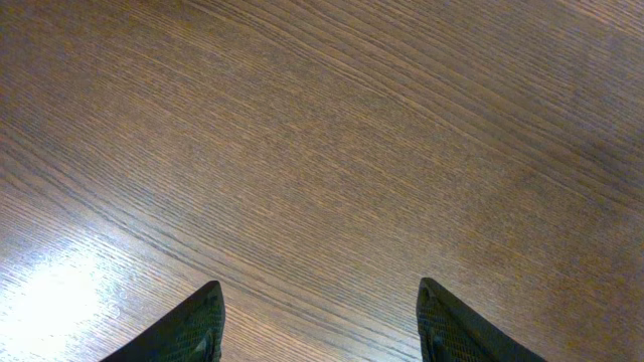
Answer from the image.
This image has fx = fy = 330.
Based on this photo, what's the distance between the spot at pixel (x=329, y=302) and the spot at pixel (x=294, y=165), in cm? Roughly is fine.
10
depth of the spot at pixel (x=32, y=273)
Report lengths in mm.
233
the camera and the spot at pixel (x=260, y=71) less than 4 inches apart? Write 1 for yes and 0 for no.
0
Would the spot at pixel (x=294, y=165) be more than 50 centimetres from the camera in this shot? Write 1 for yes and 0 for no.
0
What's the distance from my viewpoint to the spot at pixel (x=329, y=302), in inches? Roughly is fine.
9
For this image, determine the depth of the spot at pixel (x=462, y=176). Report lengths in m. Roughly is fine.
0.22
